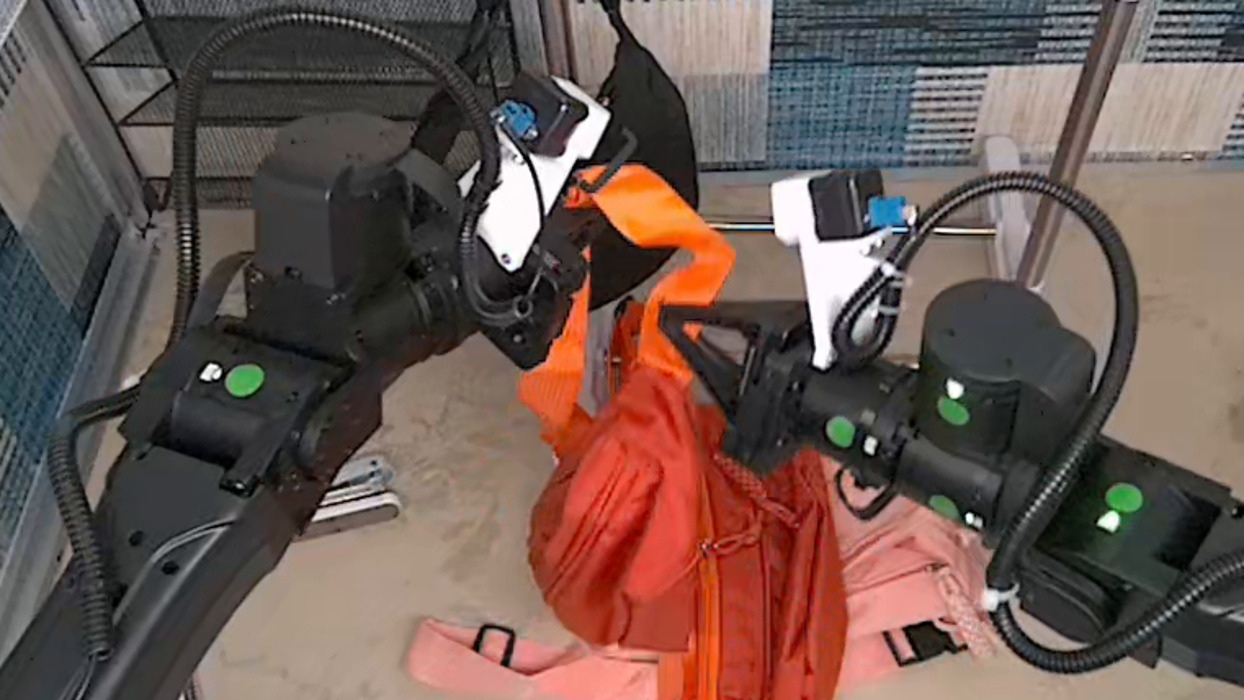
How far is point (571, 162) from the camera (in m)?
0.605
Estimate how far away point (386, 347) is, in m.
0.568
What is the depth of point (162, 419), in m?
0.494
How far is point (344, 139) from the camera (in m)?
0.531
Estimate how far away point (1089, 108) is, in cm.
91.1
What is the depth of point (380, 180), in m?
0.519
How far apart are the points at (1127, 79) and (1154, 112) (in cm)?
5.3
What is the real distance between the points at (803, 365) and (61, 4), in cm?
83.4
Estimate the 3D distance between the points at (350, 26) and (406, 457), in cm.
58.7
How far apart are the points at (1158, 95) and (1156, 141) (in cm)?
6.1
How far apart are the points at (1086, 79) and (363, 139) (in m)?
0.565
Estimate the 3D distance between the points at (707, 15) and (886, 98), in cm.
20.0
